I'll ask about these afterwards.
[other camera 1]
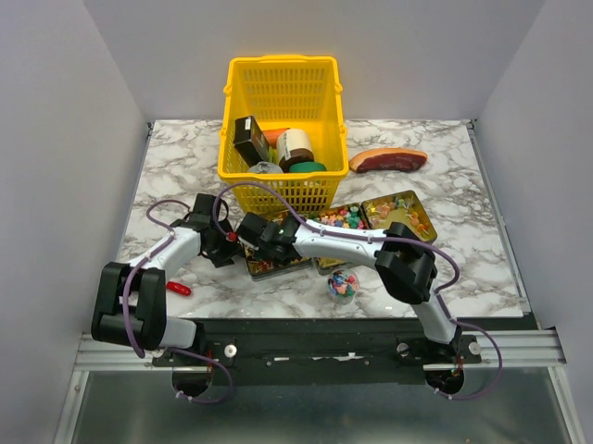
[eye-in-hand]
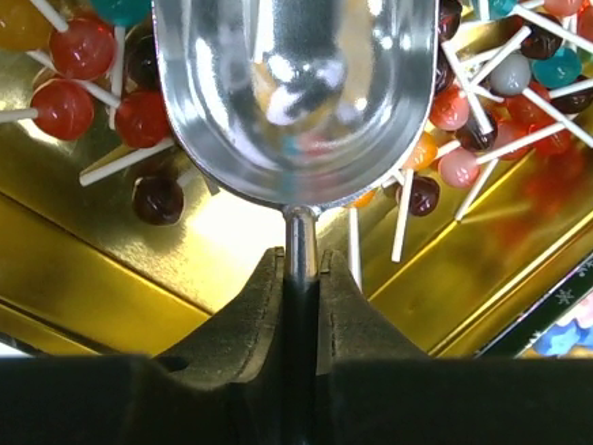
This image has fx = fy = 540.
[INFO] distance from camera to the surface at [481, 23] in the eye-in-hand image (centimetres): 14.7
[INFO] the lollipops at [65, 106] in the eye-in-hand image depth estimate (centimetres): 12.7
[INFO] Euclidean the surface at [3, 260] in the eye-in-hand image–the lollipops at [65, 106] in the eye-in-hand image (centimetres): 3.8
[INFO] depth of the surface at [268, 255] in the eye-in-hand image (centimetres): 13.9
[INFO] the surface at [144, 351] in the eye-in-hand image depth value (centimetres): 14.1
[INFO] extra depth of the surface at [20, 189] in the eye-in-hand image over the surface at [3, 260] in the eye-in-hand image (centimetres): 2.0
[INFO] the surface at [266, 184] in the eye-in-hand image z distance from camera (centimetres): 11.5
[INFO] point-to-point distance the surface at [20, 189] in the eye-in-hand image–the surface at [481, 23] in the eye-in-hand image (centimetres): 13.4
